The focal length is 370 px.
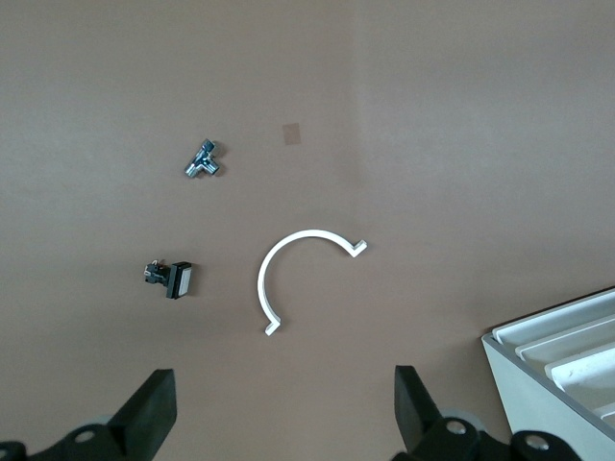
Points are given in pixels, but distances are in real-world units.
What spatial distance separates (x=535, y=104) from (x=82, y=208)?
2.248 feet

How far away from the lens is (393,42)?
530 millimetres

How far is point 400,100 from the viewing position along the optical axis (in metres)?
0.54

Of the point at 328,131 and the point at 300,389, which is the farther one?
the point at 300,389

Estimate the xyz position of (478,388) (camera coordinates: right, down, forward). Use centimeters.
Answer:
(26.6, 24.4, 58.6)

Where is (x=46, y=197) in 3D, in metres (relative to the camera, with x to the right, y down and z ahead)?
(-0.387, -0.055, 0.541)

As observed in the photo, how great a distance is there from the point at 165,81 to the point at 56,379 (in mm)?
482

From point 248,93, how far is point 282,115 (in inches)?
2.29

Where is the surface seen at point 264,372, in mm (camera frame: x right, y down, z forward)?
(-71, 213, 575)

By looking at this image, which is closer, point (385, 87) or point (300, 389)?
point (385, 87)

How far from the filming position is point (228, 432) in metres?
0.58

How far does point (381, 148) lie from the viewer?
1.788 feet

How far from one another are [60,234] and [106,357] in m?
0.20

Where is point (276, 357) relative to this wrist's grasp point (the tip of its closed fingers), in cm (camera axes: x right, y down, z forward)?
(-4.2, 12.8, 40.9)

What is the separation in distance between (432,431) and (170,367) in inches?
21.65

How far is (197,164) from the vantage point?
52.6cm

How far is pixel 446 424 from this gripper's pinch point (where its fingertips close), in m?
0.08

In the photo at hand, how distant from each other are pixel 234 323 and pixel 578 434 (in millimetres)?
438

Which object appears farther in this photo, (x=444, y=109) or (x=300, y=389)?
(x=300, y=389)

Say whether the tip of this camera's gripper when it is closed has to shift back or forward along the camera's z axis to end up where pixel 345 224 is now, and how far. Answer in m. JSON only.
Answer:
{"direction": "forward", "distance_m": 0.391}

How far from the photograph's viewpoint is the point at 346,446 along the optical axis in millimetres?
591

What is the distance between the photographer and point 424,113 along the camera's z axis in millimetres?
541

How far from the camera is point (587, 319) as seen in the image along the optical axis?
54.3cm

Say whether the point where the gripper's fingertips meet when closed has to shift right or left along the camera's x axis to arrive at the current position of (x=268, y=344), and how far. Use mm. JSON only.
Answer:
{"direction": "left", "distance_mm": 54}

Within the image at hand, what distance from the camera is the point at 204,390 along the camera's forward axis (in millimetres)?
576
